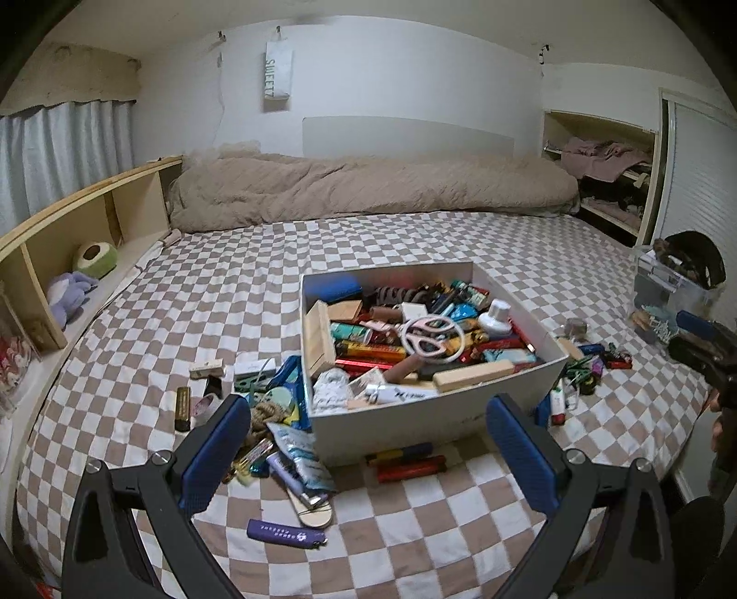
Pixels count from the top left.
Distance of the spot at (422, 134) from the lens? Answer: 118.0 centimetres.
Work out how far the checkered bed at pixel (415, 544) is from the camera's viewpoint. Answer: 20.9 centimetres.
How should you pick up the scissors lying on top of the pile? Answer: Grip them gently by the handles and lift slowly, keeping the blades closed and pointed away from people.
Which has more distance from the camera: the spot at (191, 357) or the spot at (201, 134)? Answer: The spot at (201, 134).
Is the spot at (320, 210) nearer the camera than the spot at (599, 351), or is it the reverse? Answer: The spot at (599, 351).
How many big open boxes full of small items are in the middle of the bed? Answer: One
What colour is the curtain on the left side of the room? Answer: Light blue-grey
